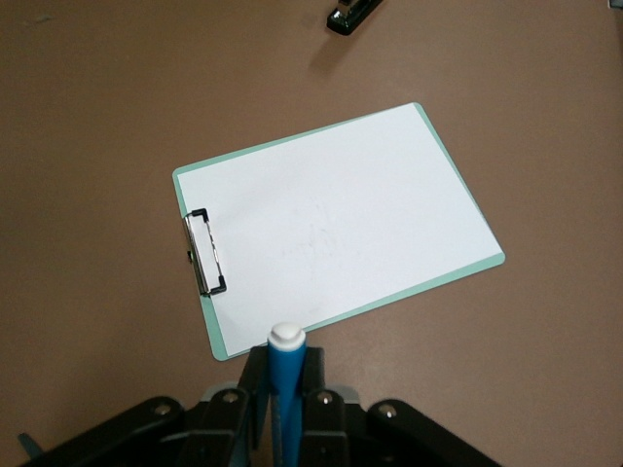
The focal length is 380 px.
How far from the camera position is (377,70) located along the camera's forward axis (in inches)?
19.30

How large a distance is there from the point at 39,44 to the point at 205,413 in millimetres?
611

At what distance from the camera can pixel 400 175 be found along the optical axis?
42.7 cm

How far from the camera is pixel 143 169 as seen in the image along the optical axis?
432 millimetres

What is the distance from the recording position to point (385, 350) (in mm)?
355

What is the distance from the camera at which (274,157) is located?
0.44 metres

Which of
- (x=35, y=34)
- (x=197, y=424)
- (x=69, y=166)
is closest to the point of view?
(x=197, y=424)

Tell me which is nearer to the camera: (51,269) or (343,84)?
(51,269)

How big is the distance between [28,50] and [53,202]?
0.25 metres

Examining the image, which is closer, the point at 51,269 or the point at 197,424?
the point at 197,424

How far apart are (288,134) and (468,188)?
0.22 meters

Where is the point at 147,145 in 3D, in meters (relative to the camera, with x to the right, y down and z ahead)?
(-0.198, -0.107, 0.445)

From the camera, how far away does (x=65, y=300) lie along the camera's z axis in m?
0.37

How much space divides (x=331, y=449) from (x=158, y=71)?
0.53 meters

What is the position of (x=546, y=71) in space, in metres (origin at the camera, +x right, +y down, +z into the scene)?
(0.305, -0.215, 0.490)

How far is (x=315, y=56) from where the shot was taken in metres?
0.50

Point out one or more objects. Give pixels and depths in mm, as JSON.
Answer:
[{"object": "blue marker", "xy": [284, 390], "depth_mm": 149}]

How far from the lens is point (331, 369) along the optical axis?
0.35 m
